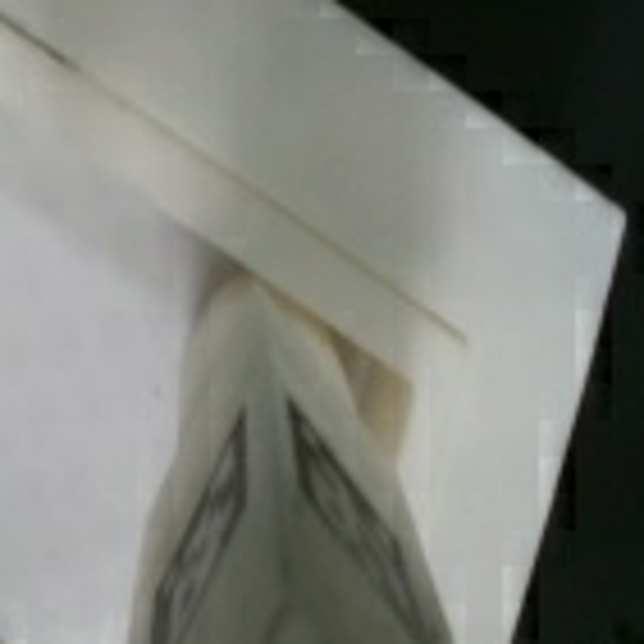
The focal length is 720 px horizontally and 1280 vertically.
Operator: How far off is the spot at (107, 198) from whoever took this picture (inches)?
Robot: I'd say 5.3 inches.
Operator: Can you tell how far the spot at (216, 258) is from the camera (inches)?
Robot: 5.5 inches.
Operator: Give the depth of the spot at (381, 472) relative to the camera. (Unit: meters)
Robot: It's about 0.112 meters away.
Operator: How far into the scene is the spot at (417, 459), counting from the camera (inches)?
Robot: It's 4.8 inches away.
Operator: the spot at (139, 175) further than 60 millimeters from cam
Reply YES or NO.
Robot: YES
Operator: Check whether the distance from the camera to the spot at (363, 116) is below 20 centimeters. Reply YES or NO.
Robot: YES
